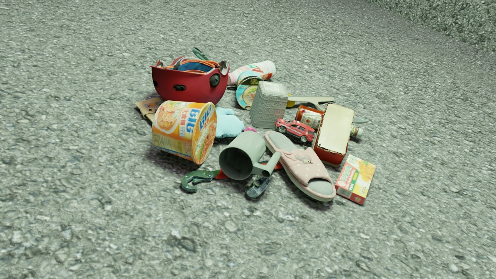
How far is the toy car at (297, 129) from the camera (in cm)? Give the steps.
Opposite edges: (276, 120), (314, 137)
Actual size ≈ 11.8 cm
Apparent size = sqrt((314 - 276)^2 + (137 - 120)^2) = 42 px
Focal length ≈ 360 px
Depth = focal length * actual size / apparent size = 360 * 11.8 / 42 = 101.1 cm
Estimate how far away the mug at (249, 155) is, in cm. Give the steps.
Opposite edges: (263, 139), (228, 177)
Actual size ≈ 12.0 cm
Apparent size = sqrt((263 - 228)^2 + (177 - 139)^2) = 52 px
Depth = focal length * actual size / apparent size = 360 * 12.0 / 52 = 83.1 cm
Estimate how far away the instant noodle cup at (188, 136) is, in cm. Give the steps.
Opposite edges: (151, 130), (216, 130)
Actual size ≈ 15.3 cm
Apparent size = 216 - 151 = 65 px
Depth = focal length * actual size / apparent size = 360 * 15.3 / 65 = 84.7 cm
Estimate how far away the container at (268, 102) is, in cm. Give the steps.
Opposite edges: (275, 82), (262, 128)
Actual size ≈ 14.1 cm
Apparent size = sqrt((275 - 262)^2 + (128 - 82)^2) = 48 px
Depth = focal length * actual size / apparent size = 360 * 14.1 / 48 = 105.8 cm
